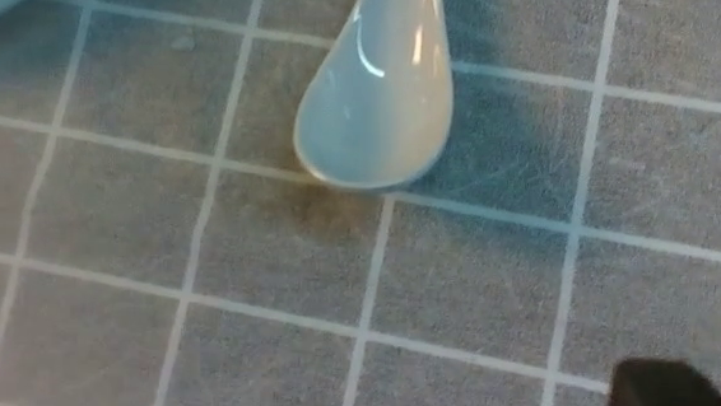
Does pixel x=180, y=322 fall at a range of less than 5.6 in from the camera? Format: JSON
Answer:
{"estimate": false}
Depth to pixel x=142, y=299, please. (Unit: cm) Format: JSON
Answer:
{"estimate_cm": 31.2}
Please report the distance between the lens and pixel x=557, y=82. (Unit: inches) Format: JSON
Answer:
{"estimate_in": 12.5}
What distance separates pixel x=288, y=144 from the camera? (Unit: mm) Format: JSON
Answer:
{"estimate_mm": 318}
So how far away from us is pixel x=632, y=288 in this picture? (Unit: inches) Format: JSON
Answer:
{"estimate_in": 12.0}
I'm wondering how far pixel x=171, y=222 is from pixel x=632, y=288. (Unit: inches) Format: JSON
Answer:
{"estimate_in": 4.9}
